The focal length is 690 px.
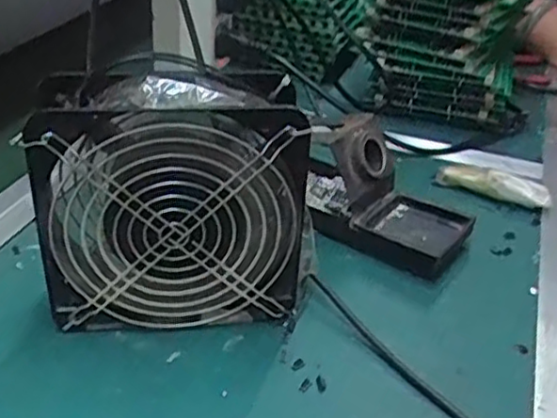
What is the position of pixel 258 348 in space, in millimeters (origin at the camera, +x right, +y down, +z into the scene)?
(-12, 85, 422)

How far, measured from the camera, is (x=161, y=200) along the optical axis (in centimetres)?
37.9

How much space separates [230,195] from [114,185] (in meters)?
0.063

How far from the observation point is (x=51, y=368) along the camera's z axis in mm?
401

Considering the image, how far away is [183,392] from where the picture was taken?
39.2cm

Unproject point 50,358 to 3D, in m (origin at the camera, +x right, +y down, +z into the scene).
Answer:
(-0.135, 0.088, 0.407)

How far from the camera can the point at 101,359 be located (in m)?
0.408

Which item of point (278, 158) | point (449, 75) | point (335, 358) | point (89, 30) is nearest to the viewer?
point (278, 158)

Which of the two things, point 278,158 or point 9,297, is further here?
point 9,297

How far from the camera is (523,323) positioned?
0.453 meters

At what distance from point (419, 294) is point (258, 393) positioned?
146 mm

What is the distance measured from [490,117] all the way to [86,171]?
430mm

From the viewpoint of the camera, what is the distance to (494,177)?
563 millimetres

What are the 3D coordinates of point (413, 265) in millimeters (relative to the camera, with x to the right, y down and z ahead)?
(95, 40, 486)

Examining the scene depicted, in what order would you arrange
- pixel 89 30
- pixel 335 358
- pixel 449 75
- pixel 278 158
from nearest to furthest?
pixel 278 158 → pixel 335 358 → pixel 89 30 → pixel 449 75

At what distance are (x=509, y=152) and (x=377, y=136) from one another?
19.3cm

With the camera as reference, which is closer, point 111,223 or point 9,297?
point 111,223

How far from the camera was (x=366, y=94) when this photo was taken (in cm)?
68.3

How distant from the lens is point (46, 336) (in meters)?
0.420

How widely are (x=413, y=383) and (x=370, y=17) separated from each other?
0.416 metres

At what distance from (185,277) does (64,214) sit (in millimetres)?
79

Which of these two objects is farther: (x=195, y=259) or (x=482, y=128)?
(x=482, y=128)

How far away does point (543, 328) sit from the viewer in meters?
0.447
